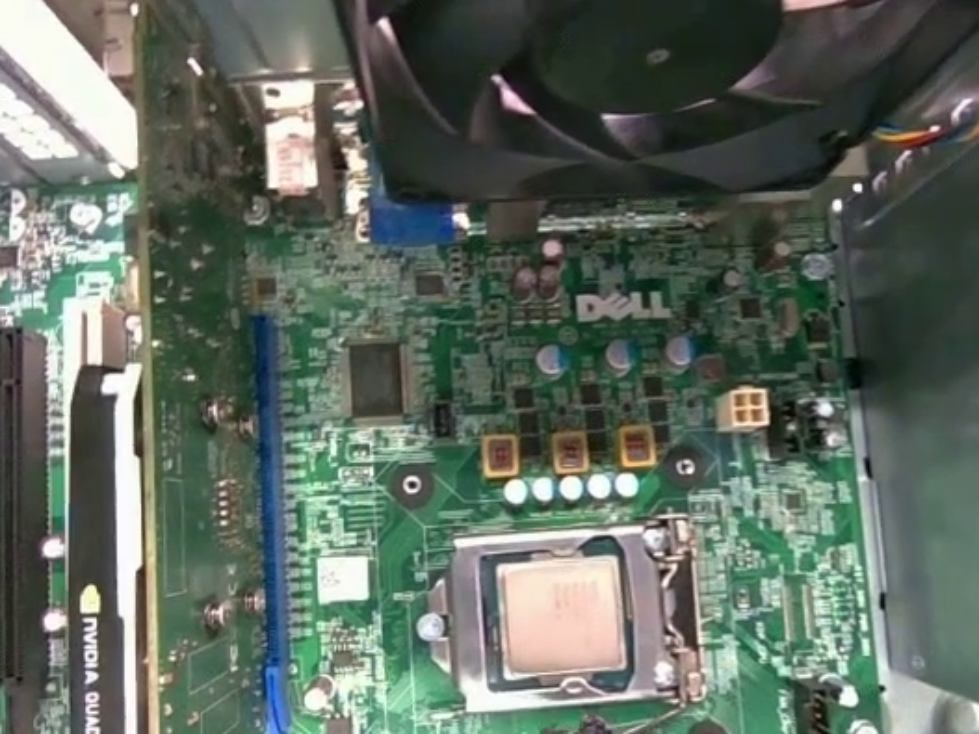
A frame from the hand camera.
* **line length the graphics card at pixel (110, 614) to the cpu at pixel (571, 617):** 105 millimeters
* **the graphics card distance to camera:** 121 millimeters
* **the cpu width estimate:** 31 millimeters
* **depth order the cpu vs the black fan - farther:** the cpu
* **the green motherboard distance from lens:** 192 millimeters
